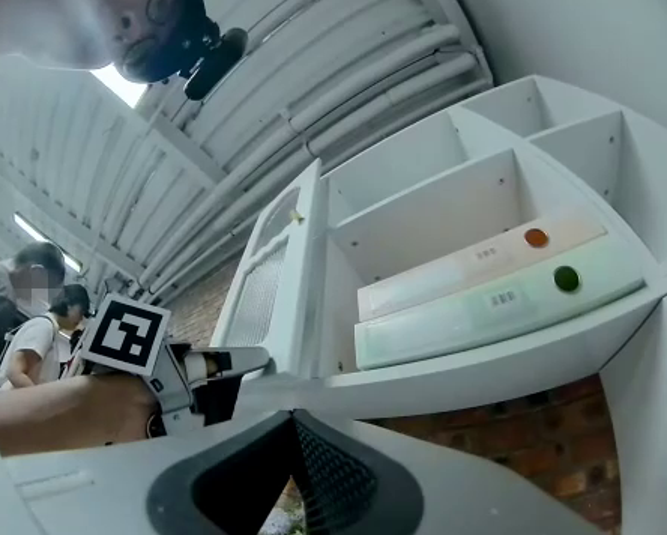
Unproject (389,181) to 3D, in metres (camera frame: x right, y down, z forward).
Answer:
(0.180, -0.274, 0.715)

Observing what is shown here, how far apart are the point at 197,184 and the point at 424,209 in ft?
6.262

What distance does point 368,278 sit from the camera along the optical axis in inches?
22.55

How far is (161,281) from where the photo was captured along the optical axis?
1954 millimetres

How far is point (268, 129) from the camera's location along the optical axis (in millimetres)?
1468

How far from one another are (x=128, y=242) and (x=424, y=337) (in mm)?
3141

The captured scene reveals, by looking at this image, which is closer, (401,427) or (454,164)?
(401,427)

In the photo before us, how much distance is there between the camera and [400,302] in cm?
27.6

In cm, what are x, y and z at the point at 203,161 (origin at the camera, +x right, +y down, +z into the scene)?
(-93.1, -82.4, 147.8)

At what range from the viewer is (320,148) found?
1199 millimetres

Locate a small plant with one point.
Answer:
(275, 526)

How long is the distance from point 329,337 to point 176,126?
6.305 ft

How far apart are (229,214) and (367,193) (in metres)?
1.123

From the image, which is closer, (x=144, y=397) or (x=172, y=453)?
(x=172, y=453)

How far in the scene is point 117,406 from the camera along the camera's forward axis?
11.1 centimetres

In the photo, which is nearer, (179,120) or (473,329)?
(473,329)

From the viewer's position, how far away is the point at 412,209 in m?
0.439

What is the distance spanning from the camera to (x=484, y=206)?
42.2 centimetres
